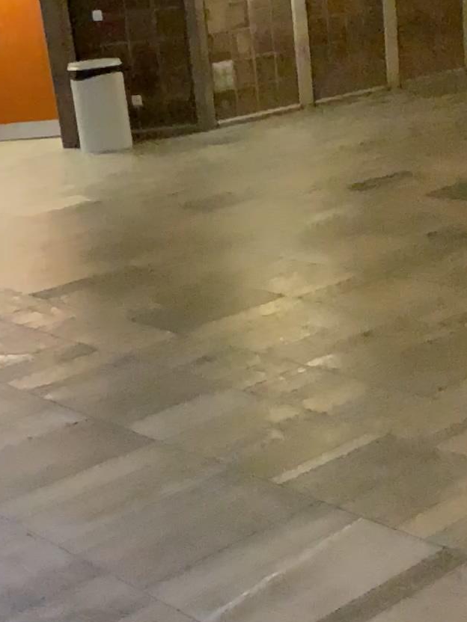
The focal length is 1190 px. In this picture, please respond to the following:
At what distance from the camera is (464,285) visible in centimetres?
484

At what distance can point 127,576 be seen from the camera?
112 inches

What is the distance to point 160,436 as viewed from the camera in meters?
3.68

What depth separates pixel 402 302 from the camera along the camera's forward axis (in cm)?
473

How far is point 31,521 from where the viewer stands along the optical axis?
3.20 m

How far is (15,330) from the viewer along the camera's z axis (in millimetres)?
4967

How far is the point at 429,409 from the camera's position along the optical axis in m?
3.67

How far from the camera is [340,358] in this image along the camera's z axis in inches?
165

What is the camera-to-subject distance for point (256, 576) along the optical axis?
109 inches
